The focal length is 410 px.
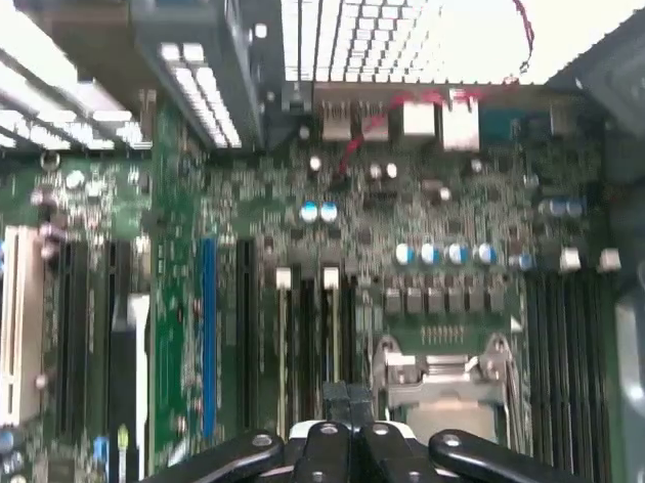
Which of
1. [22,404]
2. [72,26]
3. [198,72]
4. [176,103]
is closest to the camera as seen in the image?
[72,26]

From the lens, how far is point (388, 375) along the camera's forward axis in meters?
0.193

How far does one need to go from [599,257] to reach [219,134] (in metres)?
0.187

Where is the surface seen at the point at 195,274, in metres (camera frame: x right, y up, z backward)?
(-0.054, -0.014, -0.170)

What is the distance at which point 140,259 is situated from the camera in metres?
0.195

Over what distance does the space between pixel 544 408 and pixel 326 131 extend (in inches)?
6.83

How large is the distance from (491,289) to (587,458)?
0.318 feet

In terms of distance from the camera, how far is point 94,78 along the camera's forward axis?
0.120 meters

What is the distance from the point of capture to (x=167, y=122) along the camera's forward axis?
0.452 feet

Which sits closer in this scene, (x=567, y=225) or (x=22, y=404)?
(x=22, y=404)

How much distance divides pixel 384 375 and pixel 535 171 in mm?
131

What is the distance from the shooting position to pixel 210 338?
18.9cm

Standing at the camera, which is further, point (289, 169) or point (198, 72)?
point (289, 169)

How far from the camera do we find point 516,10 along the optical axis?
12.4 cm

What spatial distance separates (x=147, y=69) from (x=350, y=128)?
9.9 cm

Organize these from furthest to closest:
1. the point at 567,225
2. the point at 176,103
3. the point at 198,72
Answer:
the point at 567,225, the point at 176,103, the point at 198,72

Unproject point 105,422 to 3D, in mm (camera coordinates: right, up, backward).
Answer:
(-100, -84, -184)

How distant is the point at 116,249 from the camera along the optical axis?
0.619ft

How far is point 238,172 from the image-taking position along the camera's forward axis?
202 millimetres

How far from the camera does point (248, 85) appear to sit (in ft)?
0.448

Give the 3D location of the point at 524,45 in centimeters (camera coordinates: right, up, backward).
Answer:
(7.2, 7.0, -14.4)

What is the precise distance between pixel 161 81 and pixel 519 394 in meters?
0.208

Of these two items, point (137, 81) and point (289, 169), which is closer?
point (137, 81)
